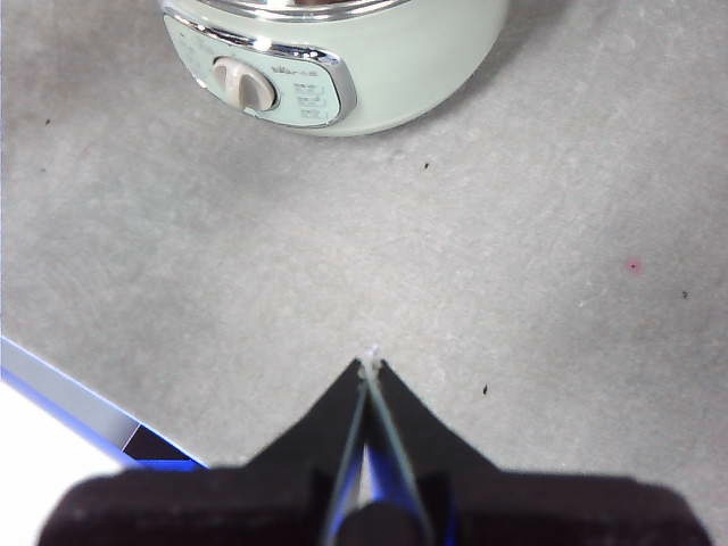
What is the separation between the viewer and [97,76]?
0.41m

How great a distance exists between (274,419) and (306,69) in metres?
0.22

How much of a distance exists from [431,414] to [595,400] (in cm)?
27.4

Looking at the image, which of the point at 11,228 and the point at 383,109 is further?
the point at 11,228

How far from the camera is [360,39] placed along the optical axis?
0.897 feet

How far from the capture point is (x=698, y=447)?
322mm

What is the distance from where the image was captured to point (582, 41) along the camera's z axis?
394mm

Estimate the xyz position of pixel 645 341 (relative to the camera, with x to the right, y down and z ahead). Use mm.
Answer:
(179, 46, 339)

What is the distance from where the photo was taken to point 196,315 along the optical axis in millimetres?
364

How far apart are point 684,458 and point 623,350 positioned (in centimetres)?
7.3

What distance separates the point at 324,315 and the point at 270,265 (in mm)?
55

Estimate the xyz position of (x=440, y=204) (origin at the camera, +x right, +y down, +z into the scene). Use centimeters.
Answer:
(4.9, -4.9, 37.1)

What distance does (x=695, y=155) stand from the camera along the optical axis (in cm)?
36.7

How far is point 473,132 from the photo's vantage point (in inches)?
15.07

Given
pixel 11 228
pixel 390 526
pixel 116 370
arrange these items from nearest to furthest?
pixel 390 526, pixel 116 370, pixel 11 228

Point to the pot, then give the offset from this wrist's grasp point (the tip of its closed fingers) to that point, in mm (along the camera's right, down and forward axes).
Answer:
(388, 67), offset (9, -145, 166)

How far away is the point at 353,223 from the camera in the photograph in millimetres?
373

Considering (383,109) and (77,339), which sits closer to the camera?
(383,109)
